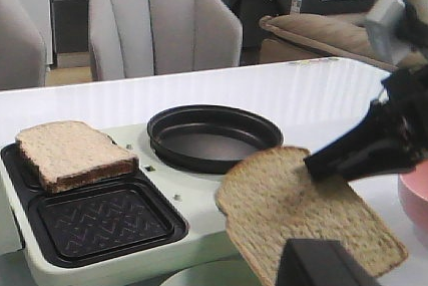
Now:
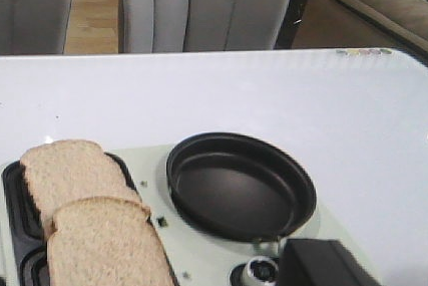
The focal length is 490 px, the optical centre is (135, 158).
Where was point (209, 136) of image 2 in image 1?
[185, 109]
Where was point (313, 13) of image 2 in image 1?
[268, 56]
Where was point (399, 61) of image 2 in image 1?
[345, 64]
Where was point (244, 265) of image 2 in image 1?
hidden
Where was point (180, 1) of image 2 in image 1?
[145, 50]
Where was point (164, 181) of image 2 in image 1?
[148, 144]
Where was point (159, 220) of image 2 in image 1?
[147, 167]
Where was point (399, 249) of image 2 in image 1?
[368, 184]
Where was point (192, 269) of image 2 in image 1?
[181, 194]
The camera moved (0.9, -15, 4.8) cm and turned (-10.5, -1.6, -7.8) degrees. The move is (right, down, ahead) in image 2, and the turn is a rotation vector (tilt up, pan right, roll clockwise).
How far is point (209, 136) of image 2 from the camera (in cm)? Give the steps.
Match in image 1: (185, 109)
Lens distortion: small
Without the rotation = (185, 109) rotated by (10.5, 1.6, 7.8) degrees = (214, 24)
Shift in y = 24 - 136 = -112 px
Pixels from centre = 24 - 158 = -134 px
Depth = (focal length * move down - pixels from centre * move ahead) / shift = (490 * (-15) - (-134) * 4.8) / (-112) = (-7350 - (-643.2)) / (-112) = -6706.8 / (-112) = 59.9 cm
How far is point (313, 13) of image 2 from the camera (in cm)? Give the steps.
Match in image 1: (268, 56)
Lens distortion: small
Without the rotation = (268, 56) rotated by (10.5, 1.6, 7.8) degrees = (310, -22)
Shift in y = -22 - 13 = -35 px
Pixels from centre = -22 - 158 = -180 px
Depth = (focal length * move down - pixels from centre * move ahead) / shift = (490 * (-15) - (-180) * 4.8) / (-35) = (-7350 - (-864)) / (-35) = -6486 / (-35) = 185.3 cm
